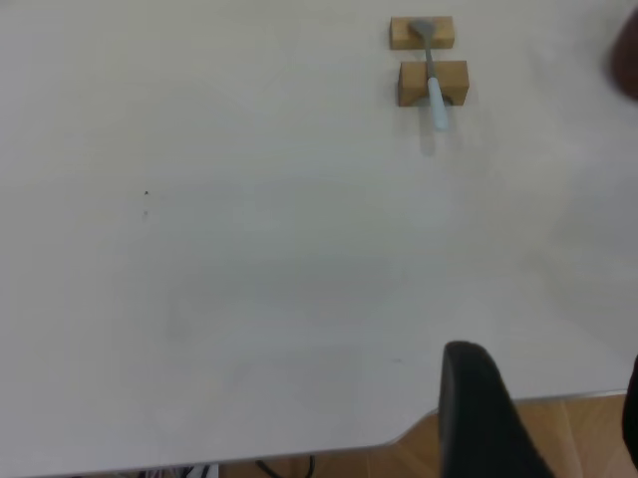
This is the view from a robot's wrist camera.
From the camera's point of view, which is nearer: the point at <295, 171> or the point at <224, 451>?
The point at <224, 451> is the nearer one.
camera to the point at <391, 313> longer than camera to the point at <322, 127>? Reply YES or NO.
NO
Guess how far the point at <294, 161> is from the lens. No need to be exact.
Its depth is about 56 cm.
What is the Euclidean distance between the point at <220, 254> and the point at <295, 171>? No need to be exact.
I get 10 cm.
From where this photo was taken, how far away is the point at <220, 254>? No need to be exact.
Maybe 52 cm.
